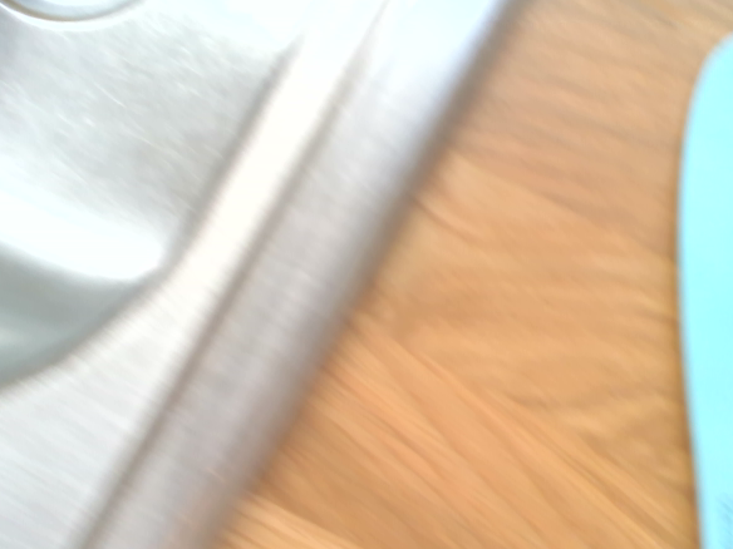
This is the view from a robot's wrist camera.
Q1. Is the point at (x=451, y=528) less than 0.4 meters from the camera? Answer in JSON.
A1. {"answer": true}

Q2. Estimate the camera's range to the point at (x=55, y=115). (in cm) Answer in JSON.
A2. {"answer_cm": 18.5}

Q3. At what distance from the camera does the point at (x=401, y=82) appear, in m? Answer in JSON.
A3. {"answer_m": 0.181}

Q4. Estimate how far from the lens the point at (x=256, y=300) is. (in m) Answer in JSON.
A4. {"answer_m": 0.178}

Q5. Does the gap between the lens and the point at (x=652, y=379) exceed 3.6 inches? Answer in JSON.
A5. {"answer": true}

